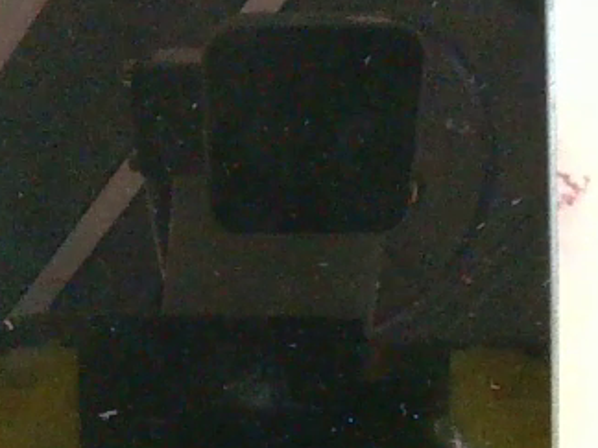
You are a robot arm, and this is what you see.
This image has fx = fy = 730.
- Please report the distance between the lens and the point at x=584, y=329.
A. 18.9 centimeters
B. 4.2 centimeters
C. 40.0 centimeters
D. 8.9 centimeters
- D.
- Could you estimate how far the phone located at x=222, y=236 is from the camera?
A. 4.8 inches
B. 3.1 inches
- B.
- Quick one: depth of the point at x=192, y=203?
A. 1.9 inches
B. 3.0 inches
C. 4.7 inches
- B.
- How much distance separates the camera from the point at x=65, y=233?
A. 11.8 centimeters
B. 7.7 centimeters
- B.
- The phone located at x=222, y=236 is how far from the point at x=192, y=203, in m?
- 0.005 meters
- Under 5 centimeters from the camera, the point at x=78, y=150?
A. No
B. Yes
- A.
